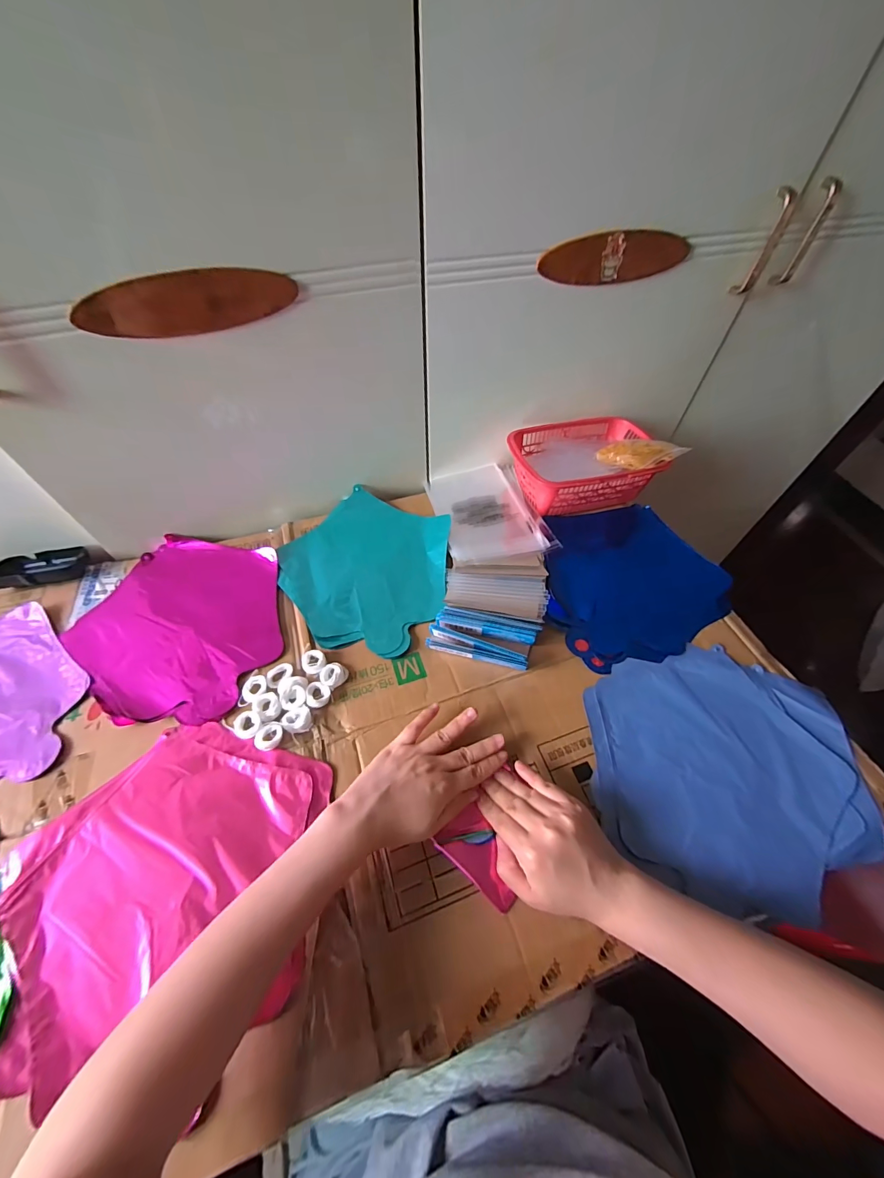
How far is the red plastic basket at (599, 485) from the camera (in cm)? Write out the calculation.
Edge pixels: (517, 484), (668, 464)
Actual size ≈ 23.0 cm
Size in the image = sqrt((668 - 517)^2 + (484 - 464)^2) = 152 px
Focal length ≈ 410 px
Distance = focal length * actual size / size in the image = 410 * 23.0 / 152 = 62.0 cm
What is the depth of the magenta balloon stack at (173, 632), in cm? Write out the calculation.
Edge pixels: (62, 636), (283, 637)
Actual size ≈ 26.5 cm
Size in the image = sqrt((283 - 62)^2 + (637 - 636)^2) = 221 px
Distance = focal length * actual size / size in the image = 410 * 26.5 / 221 = 49.2 cm
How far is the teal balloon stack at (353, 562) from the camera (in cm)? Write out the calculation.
Edge pixels: (278, 572), (446, 572)
Actual size ≈ 22.2 cm
Size in the image = 446 - 278 = 168 px
Distance = focal length * actual size / size in the image = 410 * 22.2 / 168 = 54.2 cm
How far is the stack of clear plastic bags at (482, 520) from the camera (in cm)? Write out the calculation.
Edge pixels: (472, 468), (507, 558)
Actual size ≈ 14.0 cm
Size in the image = sqrt((507 - 472)^2 + (558 - 468)^2) = 97 px
Distance = focal length * actual size / size in the image = 410 * 14.0 / 97 = 59.2 cm
